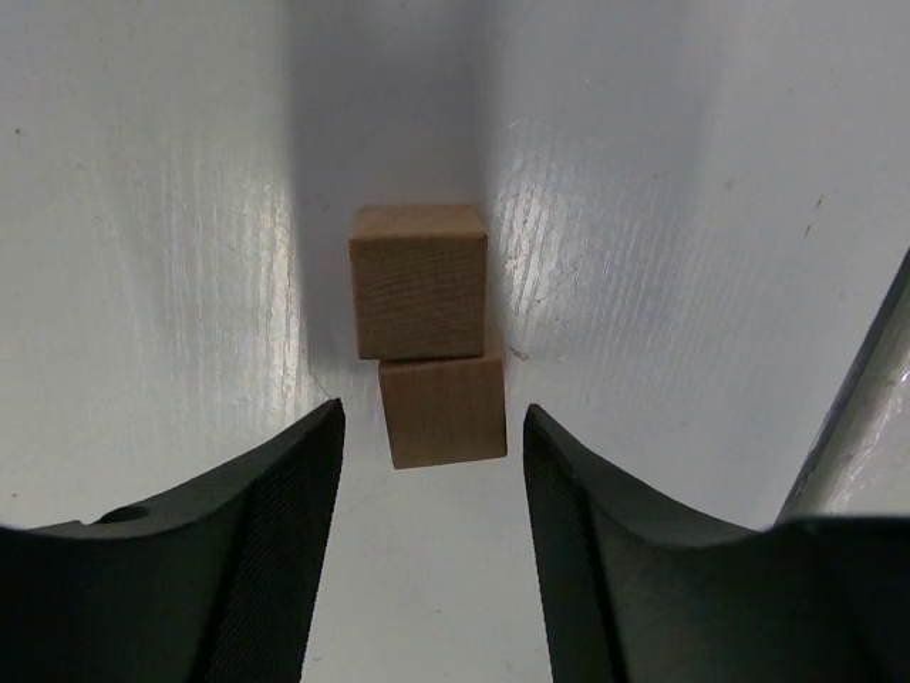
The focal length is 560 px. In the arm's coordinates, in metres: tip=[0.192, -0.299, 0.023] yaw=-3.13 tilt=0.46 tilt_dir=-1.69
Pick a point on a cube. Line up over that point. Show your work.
Cube: at (418, 256)
Where the gripper would land: (430, 411)
Error right in the image ≈ -0.002 m
Error up in the image ≈ 0.045 m
Image right, in the arm's axes = (cos(yaw), sin(yaw)) = (cos(-3.13), sin(-3.13)) = (-1.000, -0.012)
Image up, in the arm's axes = (-sin(yaw), cos(yaw)) = (0.012, -1.000)
Move = error right · image right + error up · image up = -0.002 · (-1.000, -0.012) + 0.045 · (0.012, -1.000) = (0.003, -0.045) m
Target = tip + move = (0.192, -0.299) + (0.003, -0.045) = (0.195, -0.344) m
Length of the move = √(0.003² + (-0.045)²) = 0.045 m
Already lined up (within 0.02 m)? 0.045 ≥ 0.02, so no
